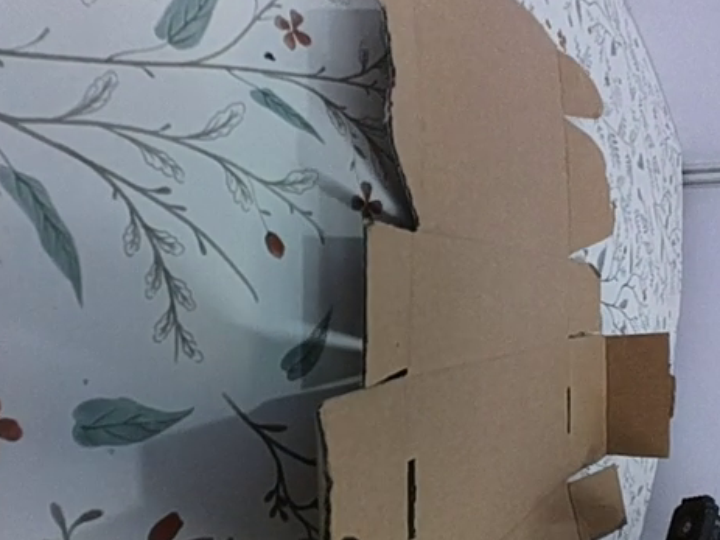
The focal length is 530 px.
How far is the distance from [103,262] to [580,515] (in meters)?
0.362

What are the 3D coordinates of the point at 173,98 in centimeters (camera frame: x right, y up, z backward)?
(-4.7, 4.4, -12.6)

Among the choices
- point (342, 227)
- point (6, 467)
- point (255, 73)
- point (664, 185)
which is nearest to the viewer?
point (6, 467)

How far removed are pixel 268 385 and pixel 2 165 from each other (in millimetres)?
92

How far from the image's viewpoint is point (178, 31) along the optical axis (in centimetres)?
12.6

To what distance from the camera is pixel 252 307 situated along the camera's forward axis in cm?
14.4

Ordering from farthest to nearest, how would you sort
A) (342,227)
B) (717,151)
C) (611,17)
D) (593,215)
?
(717,151) > (611,17) > (593,215) > (342,227)

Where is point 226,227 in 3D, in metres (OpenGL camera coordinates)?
(-0.035, 0.011, -0.138)

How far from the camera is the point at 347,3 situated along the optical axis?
17.4cm

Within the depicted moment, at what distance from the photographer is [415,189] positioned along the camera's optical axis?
183 mm

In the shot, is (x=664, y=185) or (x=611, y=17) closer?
(x=611, y=17)

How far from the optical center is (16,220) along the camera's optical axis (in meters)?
0.097

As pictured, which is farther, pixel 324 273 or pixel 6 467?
pixel 324 273

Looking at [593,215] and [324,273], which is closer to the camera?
[324,273]

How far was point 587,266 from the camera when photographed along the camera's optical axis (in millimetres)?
347

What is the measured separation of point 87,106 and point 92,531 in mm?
102

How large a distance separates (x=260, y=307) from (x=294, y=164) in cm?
4.4

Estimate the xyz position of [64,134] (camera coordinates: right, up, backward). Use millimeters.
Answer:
(-67, 31, -105)

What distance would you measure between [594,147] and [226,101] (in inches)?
12.48

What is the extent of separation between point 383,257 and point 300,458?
0.068m

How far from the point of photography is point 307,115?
16.0cm

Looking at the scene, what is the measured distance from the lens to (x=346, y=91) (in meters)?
0.172

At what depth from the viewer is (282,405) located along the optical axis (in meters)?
0.150
